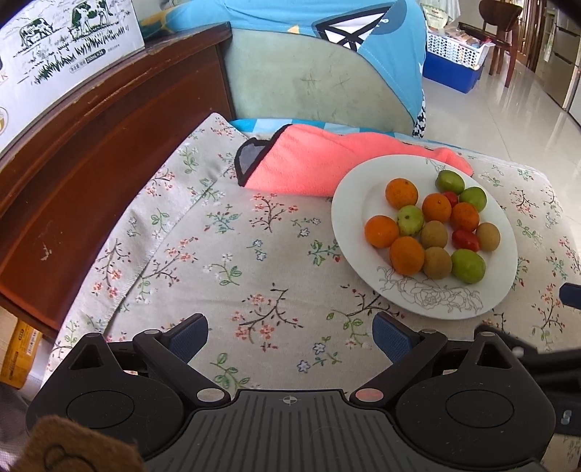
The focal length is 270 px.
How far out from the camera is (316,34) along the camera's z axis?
0.960 feet

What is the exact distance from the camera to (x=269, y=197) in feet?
0.988

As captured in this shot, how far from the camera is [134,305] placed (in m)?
0.236

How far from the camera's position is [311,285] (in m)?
0.231

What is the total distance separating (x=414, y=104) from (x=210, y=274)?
1.224 ft

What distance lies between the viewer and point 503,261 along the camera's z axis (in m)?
0.210

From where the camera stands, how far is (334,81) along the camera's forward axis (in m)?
0.352

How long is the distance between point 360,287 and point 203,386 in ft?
0.593

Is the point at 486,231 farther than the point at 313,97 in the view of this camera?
No

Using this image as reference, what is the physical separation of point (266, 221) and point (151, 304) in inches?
5.64

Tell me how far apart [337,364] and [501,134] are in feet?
4.730

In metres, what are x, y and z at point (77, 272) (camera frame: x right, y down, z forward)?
(-0.231, 0.023, 0.225)

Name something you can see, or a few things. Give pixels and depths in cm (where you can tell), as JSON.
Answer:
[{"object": "carton", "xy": [55, 44]}, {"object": "wooden cabinet", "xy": [91, 153], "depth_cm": 20.9}, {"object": "white plate", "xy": [349, 218], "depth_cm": 25.1}, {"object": "pink towel", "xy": [309, 163], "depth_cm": 29.5}]

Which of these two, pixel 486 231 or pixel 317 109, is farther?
pixel 317 109

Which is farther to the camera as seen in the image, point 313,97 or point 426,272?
point 313,97

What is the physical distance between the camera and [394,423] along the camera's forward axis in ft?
0.159

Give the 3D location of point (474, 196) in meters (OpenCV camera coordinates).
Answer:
(0.196, -0.058, 0.237)

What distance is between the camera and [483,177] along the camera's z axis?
302 mm
